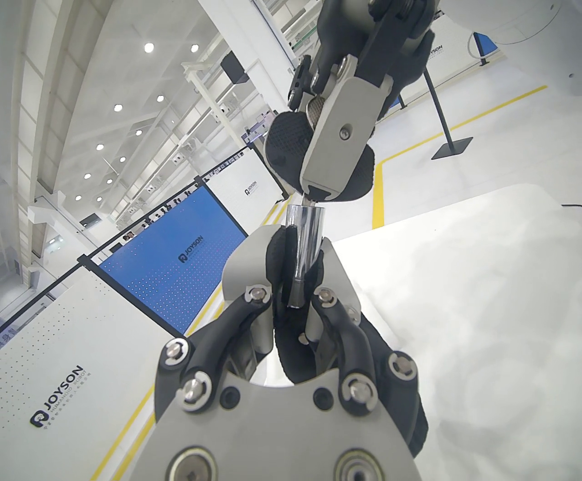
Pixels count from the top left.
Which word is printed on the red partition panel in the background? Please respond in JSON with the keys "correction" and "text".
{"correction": "The panel is blue, not red.", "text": "JOYSON"}
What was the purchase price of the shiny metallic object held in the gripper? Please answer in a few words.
The photo cannot show its price.
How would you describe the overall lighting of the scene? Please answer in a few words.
Bright, even indoor lighting.
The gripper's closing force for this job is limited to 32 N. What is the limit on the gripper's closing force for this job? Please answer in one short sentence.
The closing force is limited to 32 N.
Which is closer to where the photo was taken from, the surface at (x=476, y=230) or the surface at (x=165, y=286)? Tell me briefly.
The surface at (x=476, y=230) is nearer the lens.
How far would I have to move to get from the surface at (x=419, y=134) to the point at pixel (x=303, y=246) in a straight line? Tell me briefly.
Roughly 3.50 m.
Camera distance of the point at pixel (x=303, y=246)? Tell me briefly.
Roughly 0.10 m from the viewpoint.
